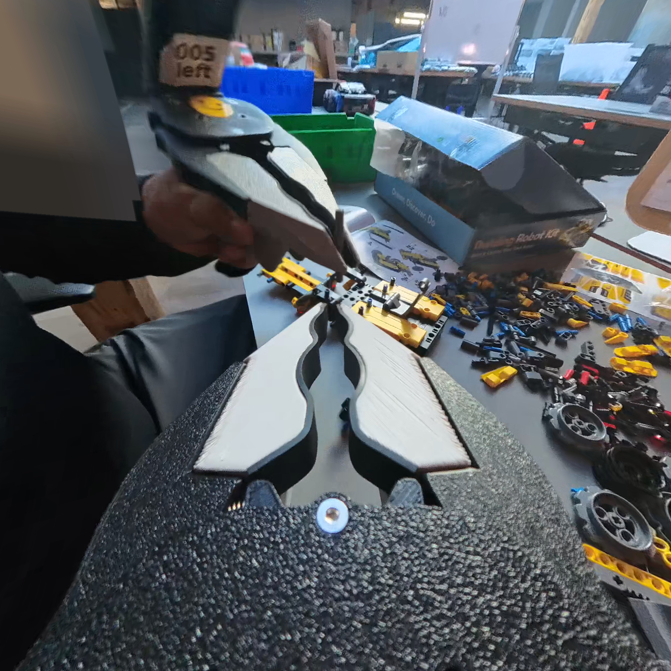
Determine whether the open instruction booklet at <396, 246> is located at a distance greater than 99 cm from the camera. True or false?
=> false
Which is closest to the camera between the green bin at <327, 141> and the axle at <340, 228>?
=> Looks like the axle.
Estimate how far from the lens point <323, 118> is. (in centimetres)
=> That's 70.8 cm.
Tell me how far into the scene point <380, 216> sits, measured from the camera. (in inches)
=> The depth is 20.6 in.
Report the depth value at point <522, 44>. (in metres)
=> Roughly 4.333 m from the viewpoint.
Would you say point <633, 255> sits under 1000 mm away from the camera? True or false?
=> true
